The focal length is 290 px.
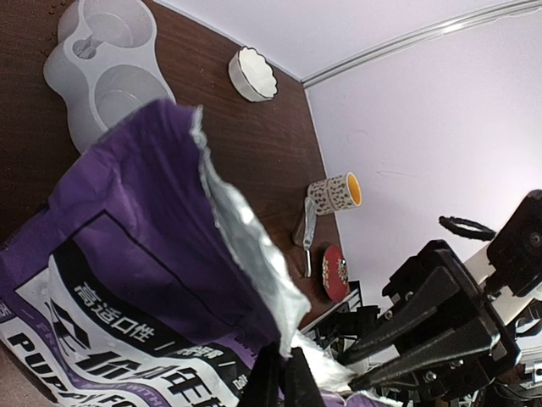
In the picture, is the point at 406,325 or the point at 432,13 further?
the point at 432,13

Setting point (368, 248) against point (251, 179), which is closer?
point (251, 179)

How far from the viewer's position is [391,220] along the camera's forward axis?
2.666 ft

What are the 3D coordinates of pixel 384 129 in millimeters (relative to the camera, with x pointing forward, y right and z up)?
(820, 331, 257)

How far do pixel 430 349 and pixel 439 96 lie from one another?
83.7 cm

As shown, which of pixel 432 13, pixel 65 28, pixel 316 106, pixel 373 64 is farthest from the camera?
pixel 316 106

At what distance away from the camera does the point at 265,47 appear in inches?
28.28

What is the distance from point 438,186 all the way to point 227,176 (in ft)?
1.958

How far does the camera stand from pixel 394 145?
0.805 metres

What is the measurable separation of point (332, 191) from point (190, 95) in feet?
1.302

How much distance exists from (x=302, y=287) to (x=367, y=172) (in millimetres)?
434

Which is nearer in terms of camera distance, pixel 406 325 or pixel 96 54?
pixel 406 325

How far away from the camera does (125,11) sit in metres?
0.338

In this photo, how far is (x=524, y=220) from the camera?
102mm

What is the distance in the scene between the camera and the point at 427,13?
2.063 ft

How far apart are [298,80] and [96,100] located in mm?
725

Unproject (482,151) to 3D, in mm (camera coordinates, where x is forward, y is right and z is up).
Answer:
(654, 576, 172)

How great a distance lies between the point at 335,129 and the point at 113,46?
0.743 meters

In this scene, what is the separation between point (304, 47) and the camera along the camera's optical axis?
751mm

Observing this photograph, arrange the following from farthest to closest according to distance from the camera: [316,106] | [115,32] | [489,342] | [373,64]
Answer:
[316,106], [373,64], [115,32], [489,342]

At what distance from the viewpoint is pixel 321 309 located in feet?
2.213

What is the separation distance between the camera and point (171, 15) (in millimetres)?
462

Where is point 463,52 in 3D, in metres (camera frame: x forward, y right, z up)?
(0.657, 0.570, 0.489)
